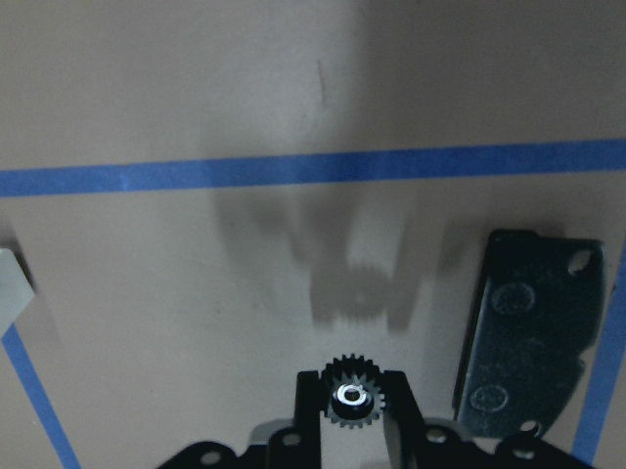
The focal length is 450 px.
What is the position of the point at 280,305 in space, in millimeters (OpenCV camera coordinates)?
(-14, 26, 173)

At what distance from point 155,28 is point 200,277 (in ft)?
0.28

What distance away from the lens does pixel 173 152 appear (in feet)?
0.49

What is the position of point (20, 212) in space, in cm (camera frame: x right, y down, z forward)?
(-10.8, -0.9, 16.5)

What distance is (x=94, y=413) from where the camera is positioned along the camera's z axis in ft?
0.69

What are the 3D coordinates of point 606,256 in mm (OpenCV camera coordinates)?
(98, 7, 152)

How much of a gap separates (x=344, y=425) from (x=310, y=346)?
5.2cm

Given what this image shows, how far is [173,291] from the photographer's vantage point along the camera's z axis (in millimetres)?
175

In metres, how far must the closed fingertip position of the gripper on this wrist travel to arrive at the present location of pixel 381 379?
0.02

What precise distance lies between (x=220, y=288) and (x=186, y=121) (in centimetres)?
6.3

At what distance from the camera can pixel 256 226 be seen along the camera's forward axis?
15.9 centimetres

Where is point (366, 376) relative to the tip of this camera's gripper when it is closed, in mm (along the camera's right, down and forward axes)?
(4, -13, -15)

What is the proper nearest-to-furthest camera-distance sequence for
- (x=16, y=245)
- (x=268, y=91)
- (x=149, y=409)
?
1. (x=268, y=91)
2. (x=16, y=245)
3. (x=149, y=409)

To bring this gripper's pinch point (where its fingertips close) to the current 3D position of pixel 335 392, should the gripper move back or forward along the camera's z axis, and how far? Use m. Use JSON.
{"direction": "back", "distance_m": 0.020}

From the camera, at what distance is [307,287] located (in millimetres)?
168

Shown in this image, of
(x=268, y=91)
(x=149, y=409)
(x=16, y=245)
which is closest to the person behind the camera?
(x=268, y=91)

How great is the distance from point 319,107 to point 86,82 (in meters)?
0.07

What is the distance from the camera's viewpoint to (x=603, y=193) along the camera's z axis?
143mm

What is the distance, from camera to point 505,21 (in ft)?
0.41

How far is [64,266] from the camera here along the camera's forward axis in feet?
0.57

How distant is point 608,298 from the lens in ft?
0.52

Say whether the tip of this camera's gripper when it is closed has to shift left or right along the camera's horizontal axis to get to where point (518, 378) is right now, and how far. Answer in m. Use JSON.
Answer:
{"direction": "right", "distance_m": 0.062}

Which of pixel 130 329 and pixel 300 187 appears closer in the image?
pixel 300 187

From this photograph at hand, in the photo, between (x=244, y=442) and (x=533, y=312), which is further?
(x=244, y=442)

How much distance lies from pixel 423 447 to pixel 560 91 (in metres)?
0.11

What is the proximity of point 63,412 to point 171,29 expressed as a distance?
7.09 inches

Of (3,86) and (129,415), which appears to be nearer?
(3,86)
